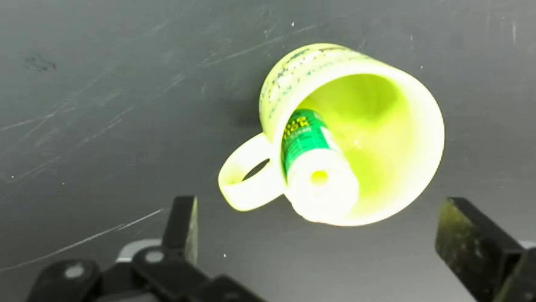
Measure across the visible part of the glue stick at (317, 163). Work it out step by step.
True size: about 2.9 cm
Opposite edges: (286, 181), (340, 151)
Apparent size = sqrt((340 - 286)^2 + (181 - 151)^2) = 62 px
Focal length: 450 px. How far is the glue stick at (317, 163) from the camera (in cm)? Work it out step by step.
Depth = focal length * true size / apparent size = 450 * 2.9 / 62 = 21.0 cm
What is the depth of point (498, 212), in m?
0.356
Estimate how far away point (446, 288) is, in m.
0.382
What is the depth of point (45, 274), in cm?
10.8
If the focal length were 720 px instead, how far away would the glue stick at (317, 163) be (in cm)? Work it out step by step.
Depth = focal length * true size / apparent size = 720 * 2.9 / 62 = 33.7 cm
